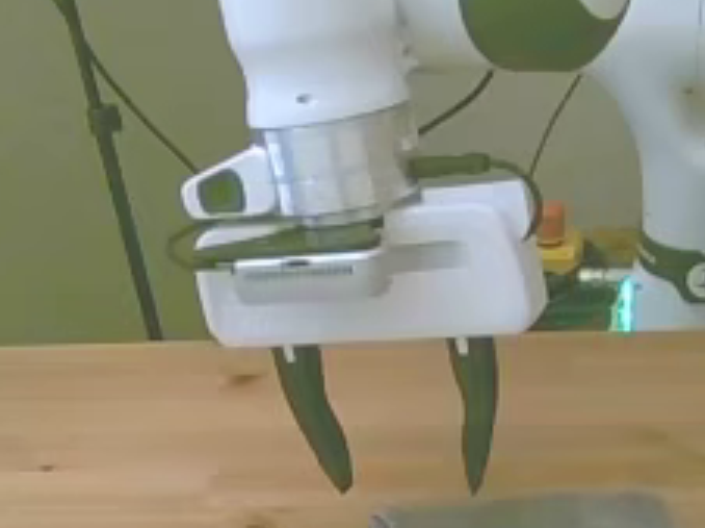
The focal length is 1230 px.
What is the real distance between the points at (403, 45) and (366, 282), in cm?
13.0
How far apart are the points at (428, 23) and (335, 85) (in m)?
0.066
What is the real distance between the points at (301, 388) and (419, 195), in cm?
14.4
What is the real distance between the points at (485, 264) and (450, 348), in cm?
5.8
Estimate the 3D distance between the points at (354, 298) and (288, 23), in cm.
15.1
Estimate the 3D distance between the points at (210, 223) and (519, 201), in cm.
17.5
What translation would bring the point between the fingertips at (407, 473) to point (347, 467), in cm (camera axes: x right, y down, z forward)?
-3.8, -0.3, 1.4
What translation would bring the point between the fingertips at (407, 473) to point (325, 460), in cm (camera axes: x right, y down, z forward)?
-4.9, -0.7, 0.0
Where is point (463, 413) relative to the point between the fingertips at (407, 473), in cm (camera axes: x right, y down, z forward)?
3.6, -3.5, -4.3
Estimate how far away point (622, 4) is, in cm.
63.5
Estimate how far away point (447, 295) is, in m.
0.661
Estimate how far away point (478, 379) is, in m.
0.696
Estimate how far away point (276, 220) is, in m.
0.668
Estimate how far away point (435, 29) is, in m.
0.644
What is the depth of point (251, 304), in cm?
70.2
